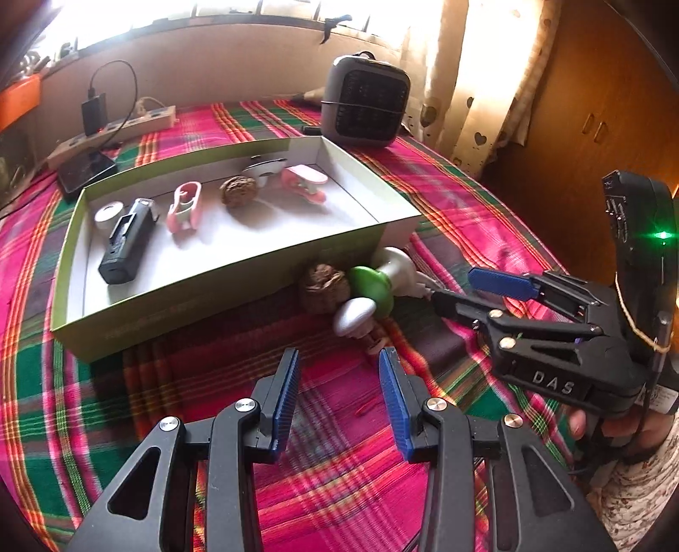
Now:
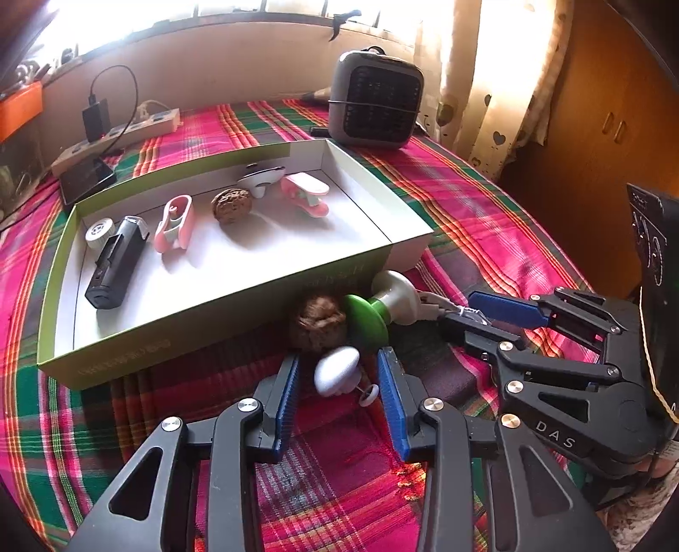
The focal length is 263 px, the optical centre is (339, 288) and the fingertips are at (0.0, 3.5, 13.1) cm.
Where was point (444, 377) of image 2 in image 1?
[438, 339]
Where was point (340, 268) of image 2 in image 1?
[341, 241]
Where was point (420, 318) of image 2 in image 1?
[410, 294]
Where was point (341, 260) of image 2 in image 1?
[341, 234]
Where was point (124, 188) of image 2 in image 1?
[134, 174]
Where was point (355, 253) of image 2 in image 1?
[354, 229]
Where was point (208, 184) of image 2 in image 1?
[215, 173]
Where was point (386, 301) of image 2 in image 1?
[387, 271]
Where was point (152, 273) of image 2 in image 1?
[162, 252]
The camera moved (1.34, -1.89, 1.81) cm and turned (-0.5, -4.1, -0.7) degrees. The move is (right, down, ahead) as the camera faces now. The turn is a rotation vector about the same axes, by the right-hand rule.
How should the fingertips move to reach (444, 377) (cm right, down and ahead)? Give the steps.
In image 1: (438, 339)
Lens distortion: too large to triangulate
Estimated depth ≈ 13.5 cm
Right of the camera ≈ 5.9 cm
Down from the camera ≈ 5.1 cm
From the fingertips = (right, down, depth) − fingertips = (5.9, 5.1, 13.5) − (0.0, 3.5, 13.1) = (5.9, 1.6, 0.4) cm
Between the fingers? no
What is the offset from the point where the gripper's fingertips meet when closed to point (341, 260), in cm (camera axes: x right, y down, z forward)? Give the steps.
In image 1: (341, 234)
Lens distortion: too large to triangulate
Estimated depth ≈ 12.6 cm
Right of the camera = (x − centre x) × depth ÷ focal length = (341 − 339) × 12.6 ÷ 263 = 0.1 cm
Down from the camera = (y − centre y) × depth ÷ focal length = (260 − 288) × 12.6 ÷ 263 = -1.3 cm
From the fingertips = (right, down, depth) − fingertips = (0.1, -1.3, 12.6) − (0.0, 3.5, 13.1) = (0.1, -4.8, -0.5) cm
Between the fingers? no
